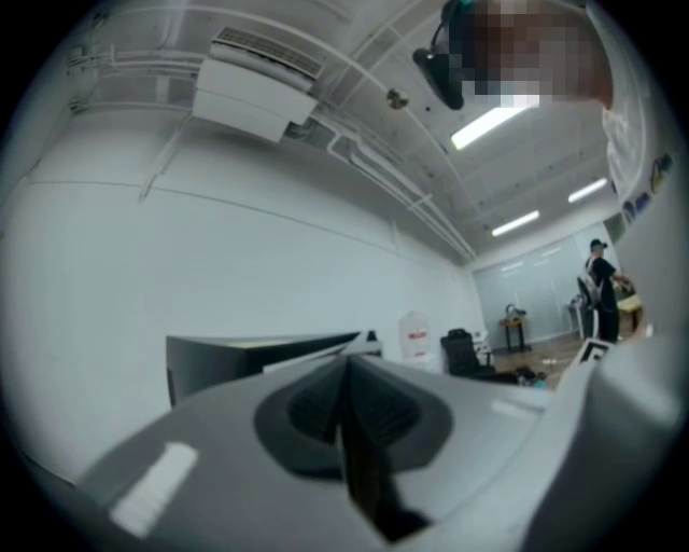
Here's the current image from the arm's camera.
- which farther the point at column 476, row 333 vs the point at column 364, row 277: the point at column 476, row 333
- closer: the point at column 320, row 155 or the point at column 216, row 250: the point at column 216, row 250
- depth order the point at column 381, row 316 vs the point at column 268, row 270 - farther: the point at column 381, row 316
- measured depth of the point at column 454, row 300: 3.13 meters
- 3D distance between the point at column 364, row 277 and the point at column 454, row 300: 2.74 meters
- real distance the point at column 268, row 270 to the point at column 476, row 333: 3.26 meters
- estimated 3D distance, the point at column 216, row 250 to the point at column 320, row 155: 1.81 meters
